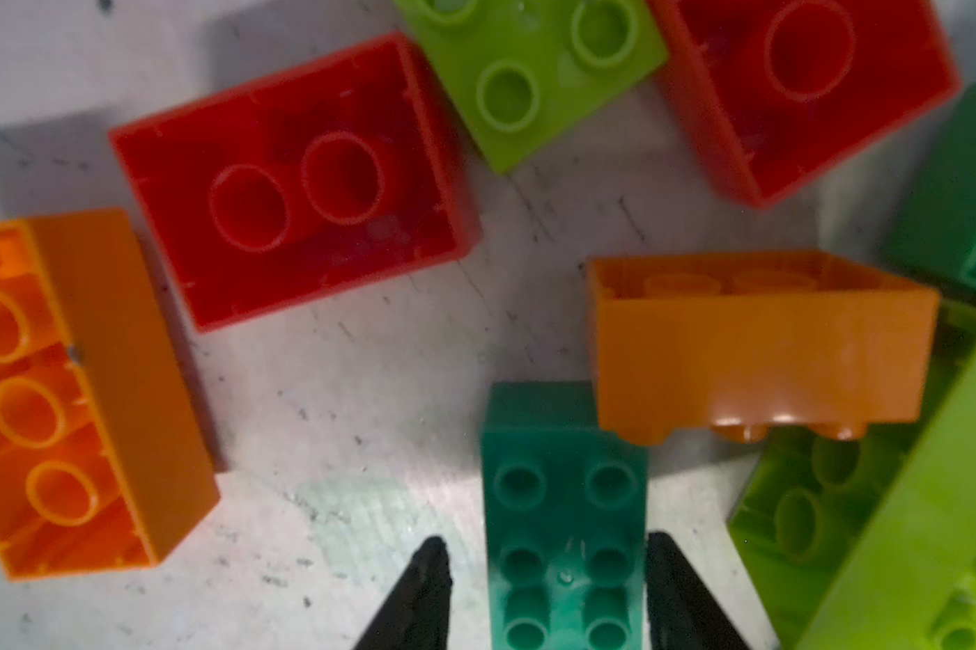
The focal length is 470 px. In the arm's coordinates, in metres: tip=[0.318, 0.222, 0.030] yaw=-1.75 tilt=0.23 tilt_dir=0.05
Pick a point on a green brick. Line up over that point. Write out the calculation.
Green brick: at (562, 491)
Going straight down, the gripper lands at: (539, 553)
Offset right in the picture ≈ 0.004 m
Offset up in the picture ≈ 0.015 m
Picture right, in the arm's axes = (cos(yaw), sin(yaw)) = (cos(-1.75), sin(-1.75)) = (-0.178, -0.984)
Picture up, in the arm's axes = (-sin(yaw), cos(yaw)) = (0.984, -0.178)
Move = offset right × picture right + offset up × picture up = 0.004 × (-0.178, -0.984) + 0.015 × (0.984, -0.178) = (0.014, -0.007) m
Target = tip + move = (0.318, 0.222) + (0.014, -0.007) = (0.332, 0.215) m
Distance to move = √(0.014² + (-0.007)²) = 0.016 m
Lined up to begin with (within 0.02 m)? 0.016 < 0.02, so yes
